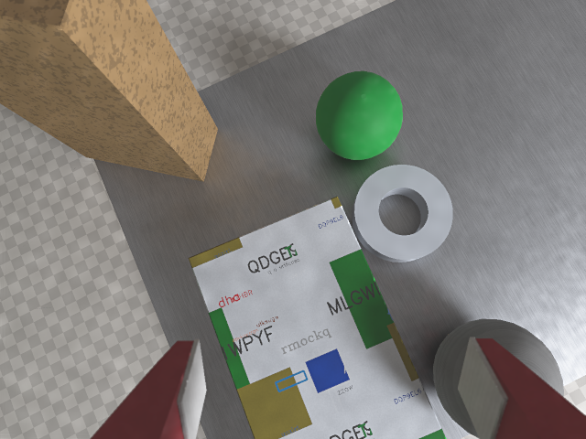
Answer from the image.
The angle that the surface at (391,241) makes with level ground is 0°.
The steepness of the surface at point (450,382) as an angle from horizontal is 63°.
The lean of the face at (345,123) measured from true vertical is 52°.
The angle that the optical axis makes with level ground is 79°.
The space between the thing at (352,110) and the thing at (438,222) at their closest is 10 millimetres.
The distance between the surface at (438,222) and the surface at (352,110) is 92 millimetres.
